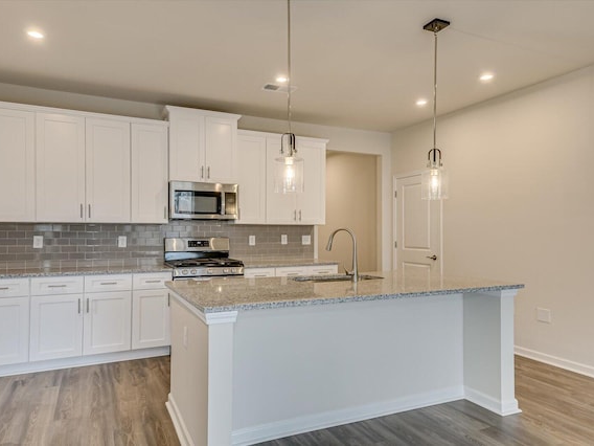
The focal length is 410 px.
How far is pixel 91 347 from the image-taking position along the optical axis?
12.6 feet

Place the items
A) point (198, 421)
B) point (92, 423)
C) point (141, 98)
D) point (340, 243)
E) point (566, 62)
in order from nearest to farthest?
1. point (198, 421)
2. point (92, 423)
3. point (566, 62)
4. point (141, 98)
5. point (340, 243)

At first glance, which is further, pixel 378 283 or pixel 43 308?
pixel 43 308

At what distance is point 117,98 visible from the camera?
4495 millimetres

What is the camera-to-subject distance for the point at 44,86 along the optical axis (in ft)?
13.5

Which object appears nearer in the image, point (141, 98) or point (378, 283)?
point (378, 283)

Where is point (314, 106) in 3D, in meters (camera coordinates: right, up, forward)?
(0.20, 1.36, 4.76)

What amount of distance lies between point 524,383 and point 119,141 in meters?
4.38

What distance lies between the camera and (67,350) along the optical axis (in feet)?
12.4

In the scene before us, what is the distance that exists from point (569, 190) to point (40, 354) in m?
5.04

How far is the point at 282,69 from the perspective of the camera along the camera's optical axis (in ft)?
12.2

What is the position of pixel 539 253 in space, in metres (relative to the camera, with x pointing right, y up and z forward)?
(2.38, -0.30, 4.03)

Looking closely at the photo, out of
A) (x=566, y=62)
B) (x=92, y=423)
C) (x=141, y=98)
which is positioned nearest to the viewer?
(x=92, y=423)

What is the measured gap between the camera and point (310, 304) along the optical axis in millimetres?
2131

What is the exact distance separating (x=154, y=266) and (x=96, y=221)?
2.46 feet

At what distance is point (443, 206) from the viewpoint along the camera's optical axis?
5169 mm

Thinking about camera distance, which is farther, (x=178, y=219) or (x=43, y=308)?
(x=178, y=219)

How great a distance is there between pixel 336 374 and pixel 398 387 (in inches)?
21.1

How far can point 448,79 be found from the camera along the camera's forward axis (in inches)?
154

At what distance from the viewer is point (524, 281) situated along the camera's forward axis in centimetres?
417

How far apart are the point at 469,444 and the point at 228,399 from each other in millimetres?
1460

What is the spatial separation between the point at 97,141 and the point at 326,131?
2928 millimetres

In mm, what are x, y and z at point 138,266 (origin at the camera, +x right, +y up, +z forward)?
(-1715, -470, 4425)
